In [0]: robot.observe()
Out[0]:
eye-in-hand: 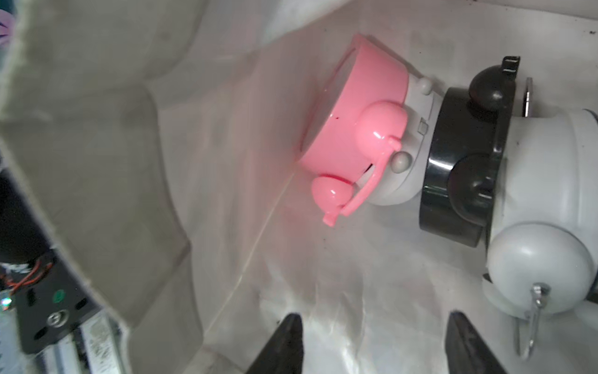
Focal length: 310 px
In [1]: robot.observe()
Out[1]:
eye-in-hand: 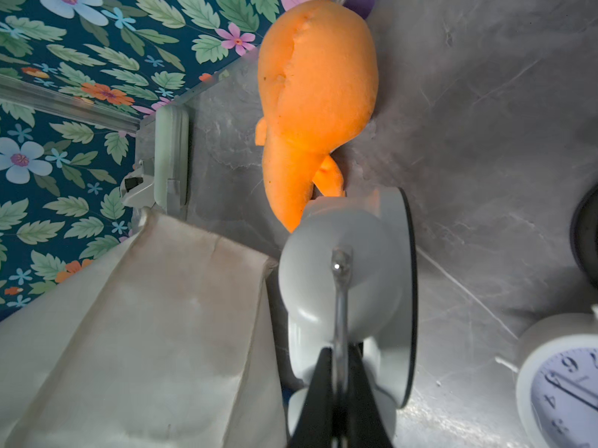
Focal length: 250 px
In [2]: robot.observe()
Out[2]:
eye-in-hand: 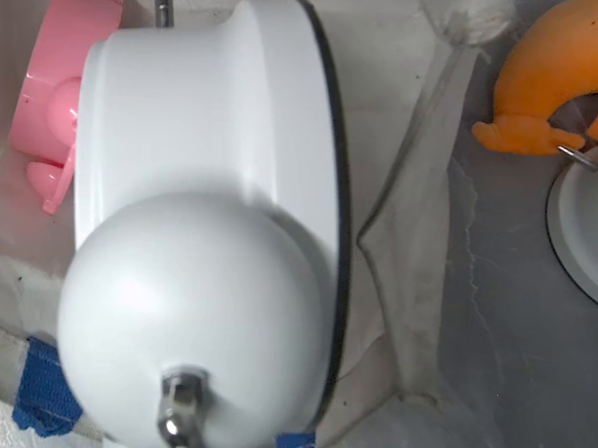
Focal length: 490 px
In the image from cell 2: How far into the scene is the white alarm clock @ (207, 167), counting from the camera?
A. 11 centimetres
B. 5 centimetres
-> A
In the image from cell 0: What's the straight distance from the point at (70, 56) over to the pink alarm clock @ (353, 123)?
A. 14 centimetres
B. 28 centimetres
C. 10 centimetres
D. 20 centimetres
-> A
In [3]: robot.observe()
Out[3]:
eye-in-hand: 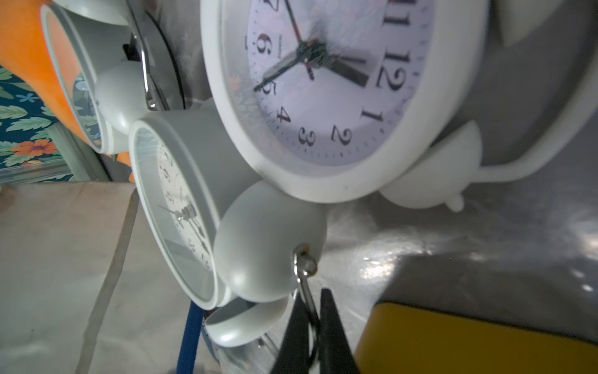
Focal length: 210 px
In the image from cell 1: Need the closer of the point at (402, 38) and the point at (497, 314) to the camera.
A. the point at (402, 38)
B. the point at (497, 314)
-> B
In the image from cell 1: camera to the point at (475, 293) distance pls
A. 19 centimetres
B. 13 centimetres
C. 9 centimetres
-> A
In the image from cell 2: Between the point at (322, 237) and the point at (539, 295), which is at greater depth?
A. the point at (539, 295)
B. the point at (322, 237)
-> A
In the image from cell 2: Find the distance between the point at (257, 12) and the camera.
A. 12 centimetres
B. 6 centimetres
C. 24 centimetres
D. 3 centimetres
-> A
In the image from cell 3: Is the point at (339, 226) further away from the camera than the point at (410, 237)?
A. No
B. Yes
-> B
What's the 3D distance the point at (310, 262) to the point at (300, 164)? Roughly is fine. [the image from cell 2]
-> 2 centimetres
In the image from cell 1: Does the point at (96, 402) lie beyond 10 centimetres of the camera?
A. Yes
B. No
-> A
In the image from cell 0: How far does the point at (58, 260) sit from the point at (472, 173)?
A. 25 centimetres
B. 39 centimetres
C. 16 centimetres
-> B
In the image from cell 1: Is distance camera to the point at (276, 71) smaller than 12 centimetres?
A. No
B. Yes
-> A
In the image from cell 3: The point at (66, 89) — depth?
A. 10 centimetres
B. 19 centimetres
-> B
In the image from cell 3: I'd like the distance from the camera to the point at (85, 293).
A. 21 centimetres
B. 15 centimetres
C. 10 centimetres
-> A
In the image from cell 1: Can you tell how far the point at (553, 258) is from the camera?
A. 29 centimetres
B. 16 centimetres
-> B
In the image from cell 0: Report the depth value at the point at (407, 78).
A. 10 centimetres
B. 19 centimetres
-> B
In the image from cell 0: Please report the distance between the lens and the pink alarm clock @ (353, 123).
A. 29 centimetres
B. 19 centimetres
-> B
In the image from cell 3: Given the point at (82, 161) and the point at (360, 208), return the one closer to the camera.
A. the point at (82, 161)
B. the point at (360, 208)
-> B
